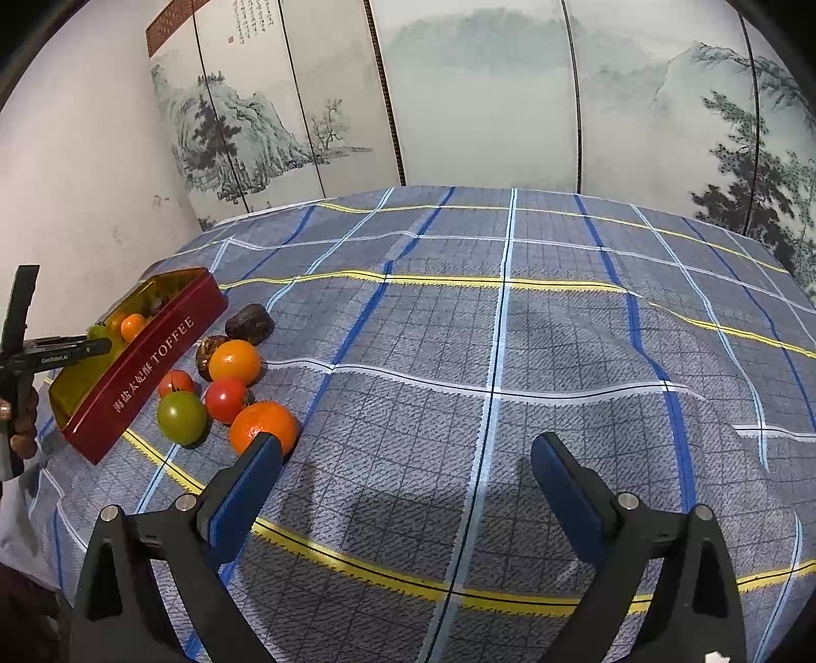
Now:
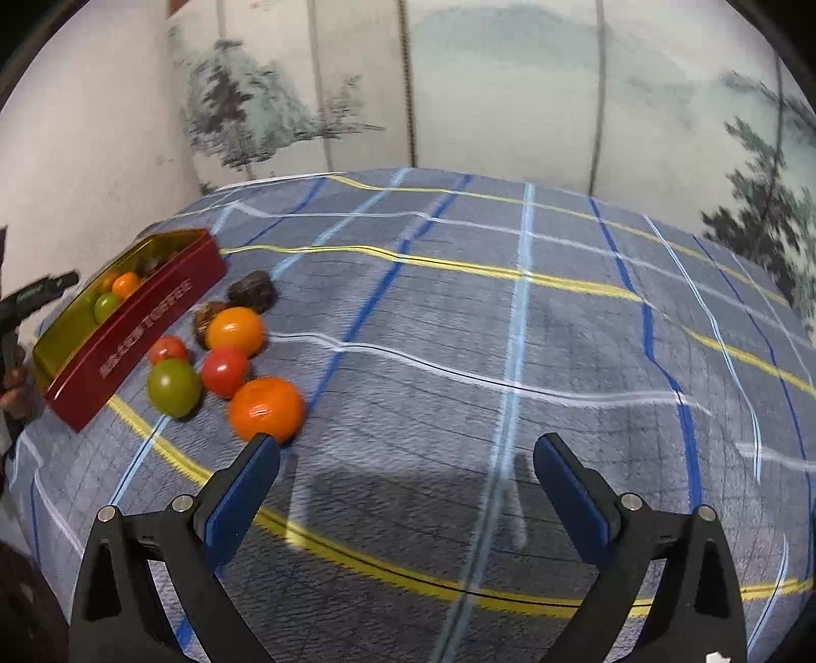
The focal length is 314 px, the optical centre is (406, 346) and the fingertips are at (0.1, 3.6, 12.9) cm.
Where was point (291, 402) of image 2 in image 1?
[285, 422]
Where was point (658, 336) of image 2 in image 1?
[645, 326]
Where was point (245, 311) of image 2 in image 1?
[242, 343]
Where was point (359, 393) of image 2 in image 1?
[347, 411]
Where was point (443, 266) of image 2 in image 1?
[427, 282]
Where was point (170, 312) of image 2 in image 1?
[176, 348]
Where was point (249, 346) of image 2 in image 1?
[247, 375]
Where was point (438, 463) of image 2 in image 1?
[421, 470]
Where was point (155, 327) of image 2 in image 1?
[162, 363]
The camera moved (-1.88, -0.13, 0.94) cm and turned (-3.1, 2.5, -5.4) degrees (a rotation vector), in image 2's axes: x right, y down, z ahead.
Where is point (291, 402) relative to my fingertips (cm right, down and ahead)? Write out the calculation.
Same point in image 1: (285, 422)
Lens distortion: too large to triangulate
Estimated depth ≈ 14.0 cm
Right of the camera ≈ -5.5 cm
Down from the camera ≈ 2.6 cm
From the fingertips = (right, down, depth) − fingertips = (-5.5, 2.6, 14.0) − (0.1, 3.6, 12.9) = (-5.6, -1.0, 1.1) cm
If I closed now, would that point be between the fingertips? no
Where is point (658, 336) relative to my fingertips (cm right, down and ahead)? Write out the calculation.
Same point in image 1: (645, 326)
Lens distortion: too large to triangulate
Estimated depth ≈ 17.9 cm
Right of the camera ≈ 18.8 cm
Down from the camera ≈ -0.7 cm
From the fingertips = (right, down, depth) − fingertips = (18.8, -0.7, 17.9) − (0.1, 3.6, 12.9) = (18.7, -4.3, 5.0) cm
If I closed now, would that point be between the fingertips? no
